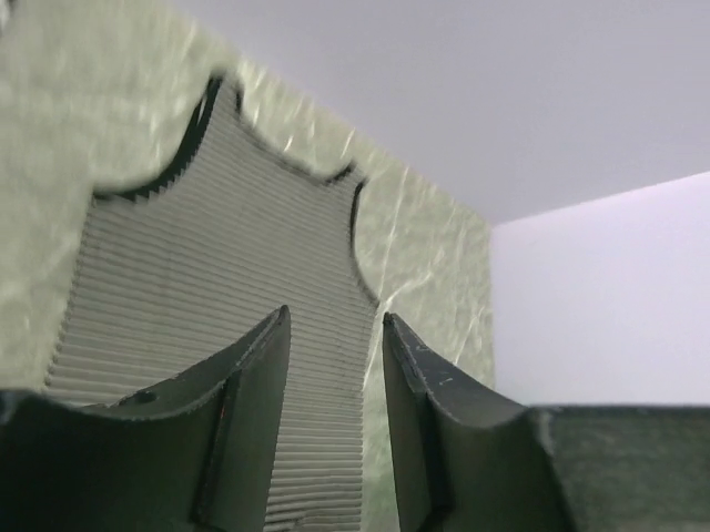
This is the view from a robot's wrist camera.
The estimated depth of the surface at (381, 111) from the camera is 68.6 cm.
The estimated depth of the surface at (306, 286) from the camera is 59.1 cm.
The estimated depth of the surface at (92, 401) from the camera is 38.3 cm.
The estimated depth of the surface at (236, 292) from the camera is 51.0 cm.
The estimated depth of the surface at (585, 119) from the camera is 68.1 cm.
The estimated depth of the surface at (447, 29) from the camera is 53.4 cm.
